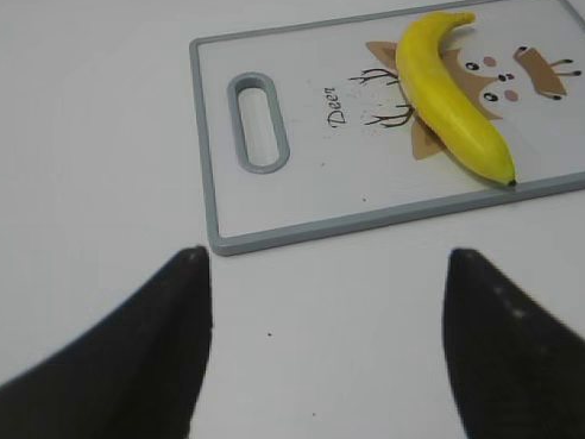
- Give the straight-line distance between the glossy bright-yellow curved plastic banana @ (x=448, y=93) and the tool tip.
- Approx. 34.0 centimeters
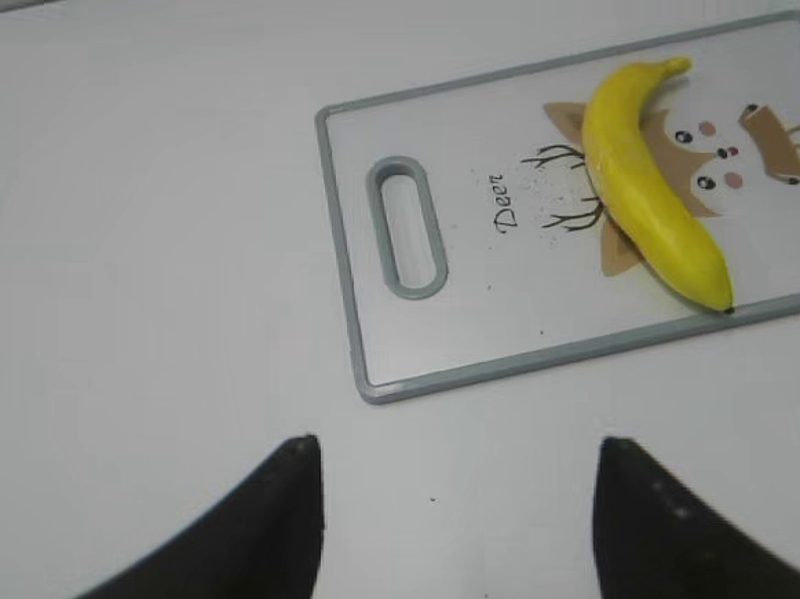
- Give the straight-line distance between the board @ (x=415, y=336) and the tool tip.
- Approx. 28.3 centimeters
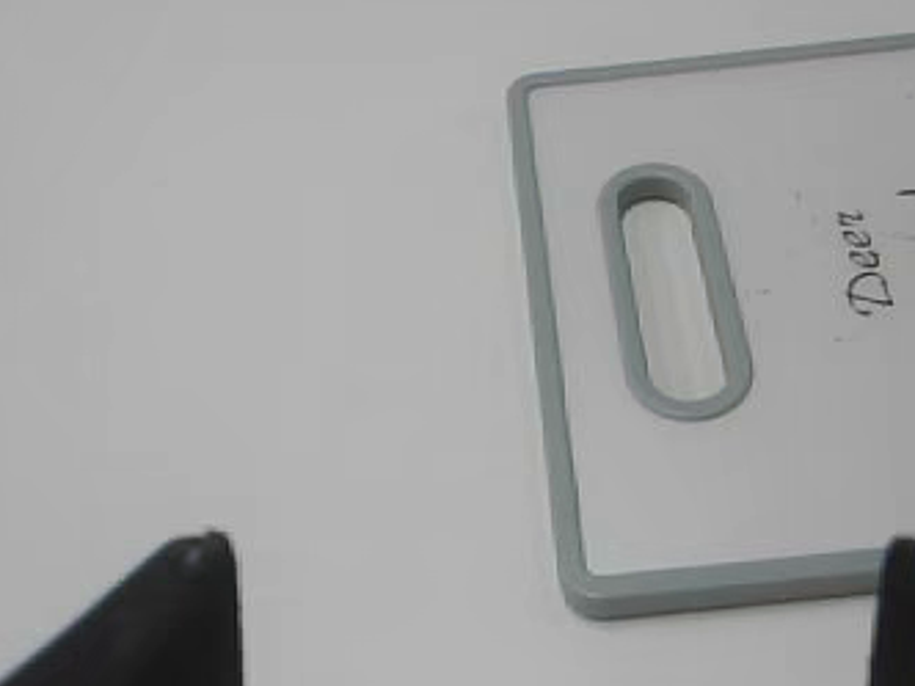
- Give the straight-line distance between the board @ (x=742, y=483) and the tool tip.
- Approx. 28.8 centimeters
